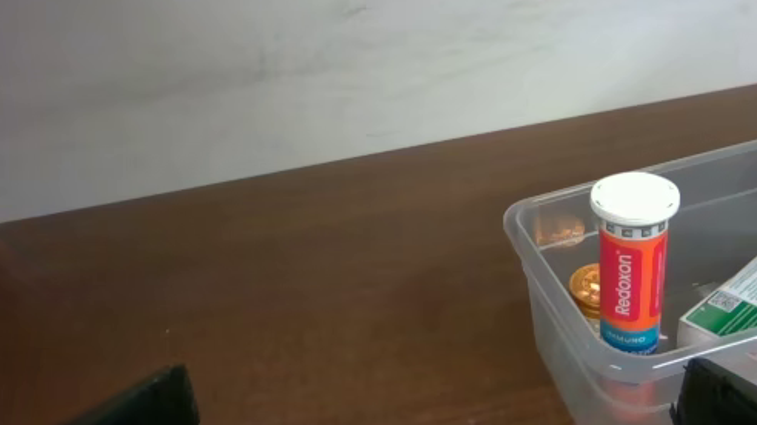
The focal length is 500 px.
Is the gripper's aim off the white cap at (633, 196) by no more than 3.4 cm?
no
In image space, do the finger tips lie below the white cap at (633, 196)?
yes
